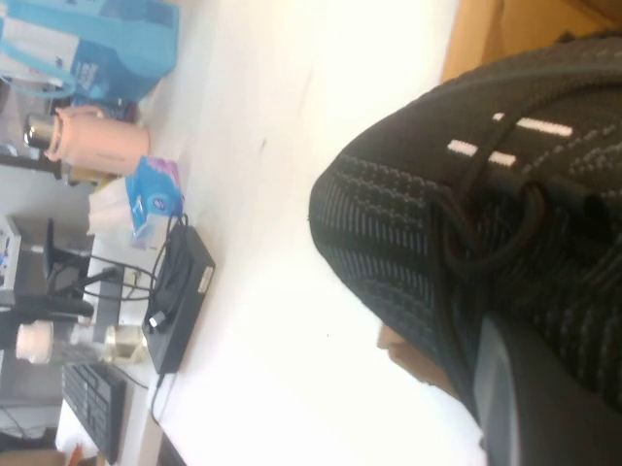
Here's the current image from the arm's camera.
the pink bottle at pixel column 79, row 136 distance from lens = 104 cm
width (the pink bottle at pixel column 79, row 136) = 12 cm
